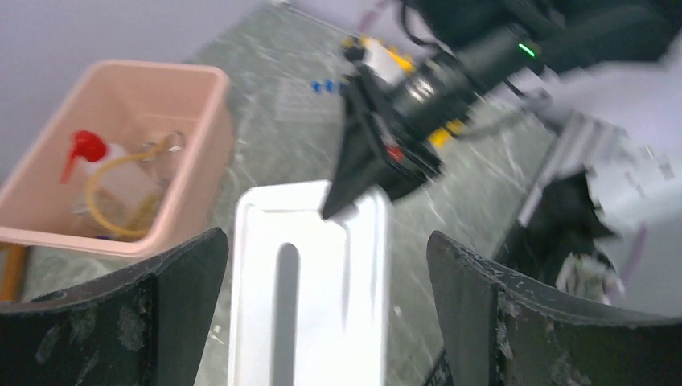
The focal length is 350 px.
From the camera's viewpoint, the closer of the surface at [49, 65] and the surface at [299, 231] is the surface at [299, 231].
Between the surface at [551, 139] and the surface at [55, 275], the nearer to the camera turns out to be the surface at [55, 275].
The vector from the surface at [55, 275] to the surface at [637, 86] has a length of 933 mm.
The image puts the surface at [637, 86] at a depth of 542 mm.
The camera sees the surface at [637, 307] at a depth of 462 mm.
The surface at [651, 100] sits 543 mm from the camera.
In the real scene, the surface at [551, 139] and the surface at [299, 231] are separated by 518 mm, point to point.
